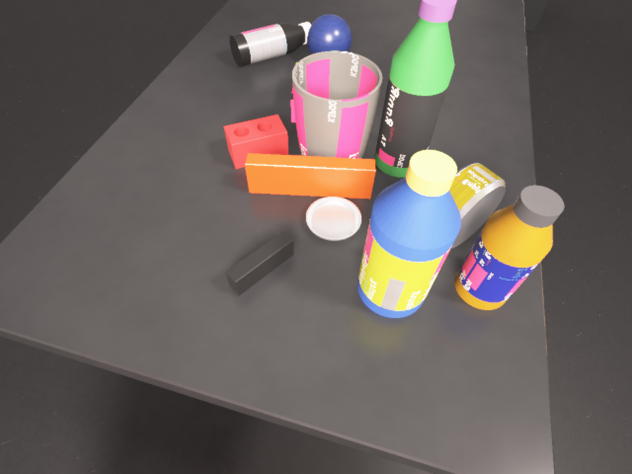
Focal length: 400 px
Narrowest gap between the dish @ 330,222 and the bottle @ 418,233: 33 millimeters
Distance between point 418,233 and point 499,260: 89 millimeters
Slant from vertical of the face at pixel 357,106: 1°
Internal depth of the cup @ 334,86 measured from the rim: 103 millimeters
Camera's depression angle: 53°
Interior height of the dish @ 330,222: 7 millimeters
